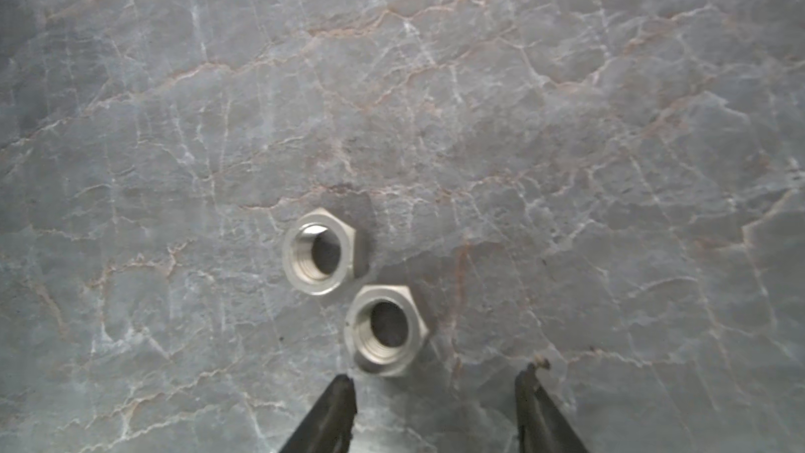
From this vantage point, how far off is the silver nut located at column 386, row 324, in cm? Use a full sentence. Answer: Along the camera's viewing axis, the silver nut located at column 386, row 324 is 11.0 centimetres out.
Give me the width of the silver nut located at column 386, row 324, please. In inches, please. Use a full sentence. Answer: For the silver nut located at column 386, row 324, the width is 1.0 inches.
